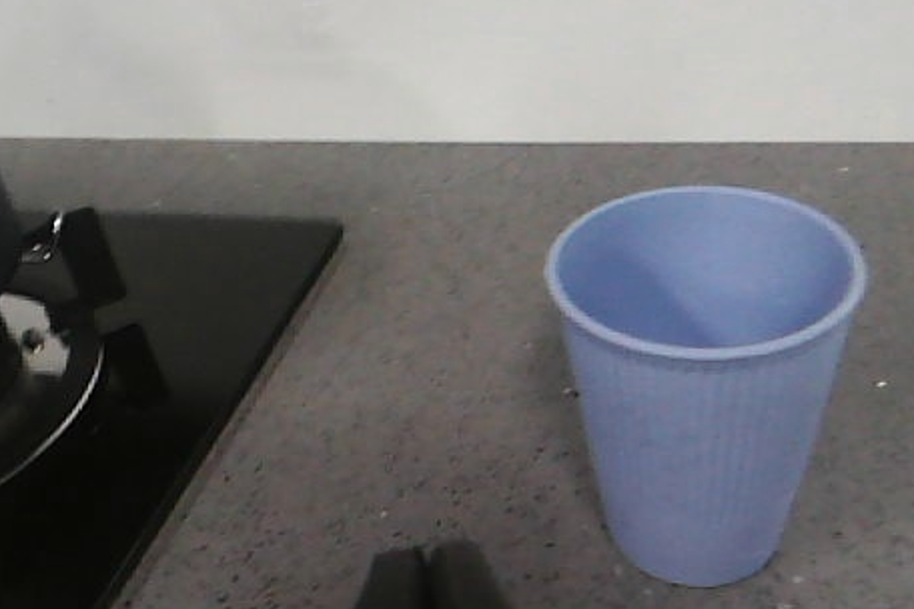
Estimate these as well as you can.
**Question:** what is distance of the light-blue cup located at (706, 377) to the camera
**Answer:** Maybe 0.242 m.

**Question:** What is the length of the light-blue cup located at (706, 377) at its widest or tallest, whichever is longer?
**Answer:** It's about 0.116 m long.

**Question:** The light-blue cup located at (706, 377) width?
**Answer:** Close to 0.076 m.

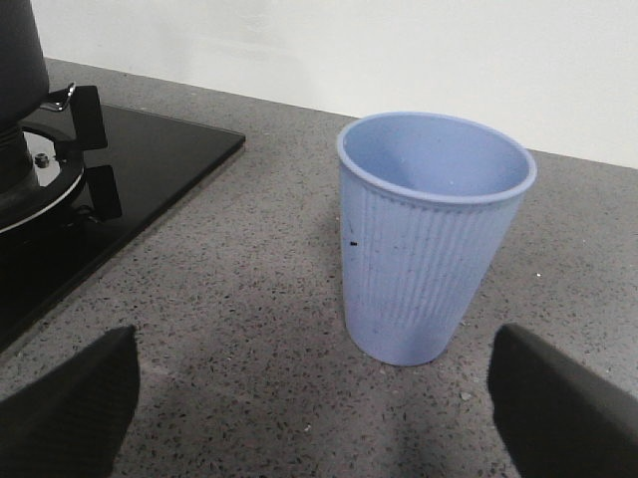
**Question:** what is distance of the light-blue cup located at (435, 239) to the camera
**Answer:** Maybe 0.183 m.

